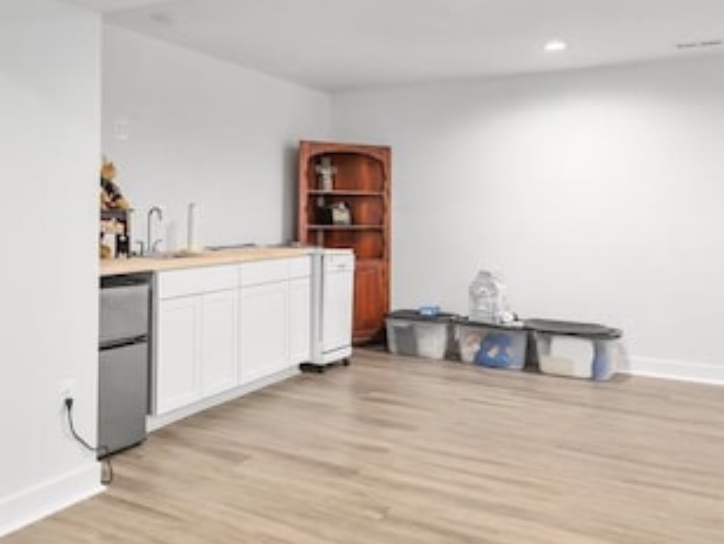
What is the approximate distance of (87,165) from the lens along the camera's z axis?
116 inches

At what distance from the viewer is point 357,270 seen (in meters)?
6.48

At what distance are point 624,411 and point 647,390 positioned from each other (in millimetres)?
707

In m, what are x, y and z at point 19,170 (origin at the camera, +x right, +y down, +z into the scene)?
(-1.39, -0.41, 2.63)

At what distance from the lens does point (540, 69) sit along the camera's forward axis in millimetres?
5902

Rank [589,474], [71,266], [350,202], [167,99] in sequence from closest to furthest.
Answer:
[71,266] → [589,474] → [167,99] → [350,202]

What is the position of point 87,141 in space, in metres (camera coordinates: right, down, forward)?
(-1.23, -0.58, 2.93)

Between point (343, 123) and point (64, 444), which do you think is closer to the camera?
point (64, 444)

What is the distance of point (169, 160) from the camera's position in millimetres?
4768

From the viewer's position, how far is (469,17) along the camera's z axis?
167 inches

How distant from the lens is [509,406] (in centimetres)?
484

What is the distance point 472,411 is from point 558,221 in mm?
2190

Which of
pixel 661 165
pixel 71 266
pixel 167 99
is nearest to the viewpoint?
pixel 71 266

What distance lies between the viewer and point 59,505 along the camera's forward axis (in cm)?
290

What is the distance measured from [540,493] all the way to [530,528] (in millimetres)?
403

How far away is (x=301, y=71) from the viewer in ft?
19.0

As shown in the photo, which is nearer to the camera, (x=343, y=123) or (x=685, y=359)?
(x=685, y=359)

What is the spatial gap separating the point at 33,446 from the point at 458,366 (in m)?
3.84

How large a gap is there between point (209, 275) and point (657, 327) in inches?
145

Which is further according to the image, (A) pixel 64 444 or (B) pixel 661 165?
(B) pixel 661 165

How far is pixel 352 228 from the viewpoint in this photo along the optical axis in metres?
6.64

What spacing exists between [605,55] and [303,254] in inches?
107

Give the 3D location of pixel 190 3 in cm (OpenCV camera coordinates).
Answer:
(-96, -151, 370)
